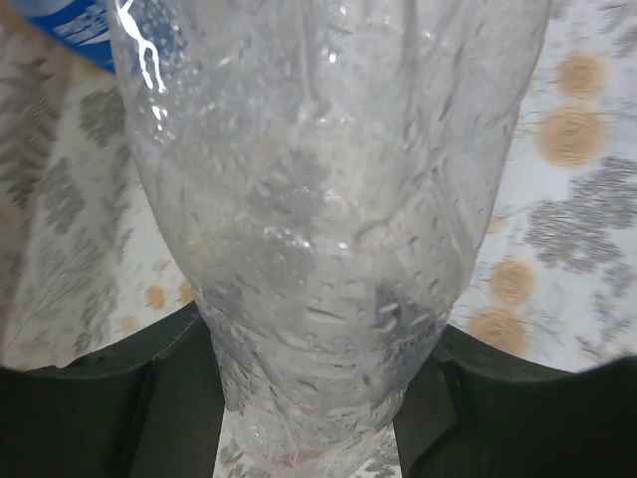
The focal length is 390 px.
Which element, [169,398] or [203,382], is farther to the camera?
[203,382]

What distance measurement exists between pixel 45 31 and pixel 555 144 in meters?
0.309

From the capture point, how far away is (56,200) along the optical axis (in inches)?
14.96

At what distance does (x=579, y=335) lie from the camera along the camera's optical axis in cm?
25.8

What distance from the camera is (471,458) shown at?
6.8 centimetres

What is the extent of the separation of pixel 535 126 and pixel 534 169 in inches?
1.18

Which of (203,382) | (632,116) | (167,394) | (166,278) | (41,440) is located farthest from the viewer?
(166,278)

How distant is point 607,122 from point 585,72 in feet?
0.124

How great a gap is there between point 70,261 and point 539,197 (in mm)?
407

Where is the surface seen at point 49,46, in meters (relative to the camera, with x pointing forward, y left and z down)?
(0.388, 0.263, -0.197)

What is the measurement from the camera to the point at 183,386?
0.089 metres

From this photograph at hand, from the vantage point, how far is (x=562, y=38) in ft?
0.873

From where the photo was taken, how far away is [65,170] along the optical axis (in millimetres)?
378

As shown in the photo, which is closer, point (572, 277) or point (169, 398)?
point (169, 398)

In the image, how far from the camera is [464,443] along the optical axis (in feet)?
0.230

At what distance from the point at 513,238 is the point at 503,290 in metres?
0.037

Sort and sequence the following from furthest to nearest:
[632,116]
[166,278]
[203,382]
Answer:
[166,278] → [632,116] → [203,382]

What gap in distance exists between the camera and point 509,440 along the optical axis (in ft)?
0.183

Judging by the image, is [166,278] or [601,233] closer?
[601,233]

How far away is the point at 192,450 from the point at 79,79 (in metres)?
0.401

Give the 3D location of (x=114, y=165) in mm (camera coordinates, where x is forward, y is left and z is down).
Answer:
(362, 183, -72)

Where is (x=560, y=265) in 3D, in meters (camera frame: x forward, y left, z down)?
(0.262, -0.170, 0.015)

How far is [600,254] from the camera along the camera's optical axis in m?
0.256
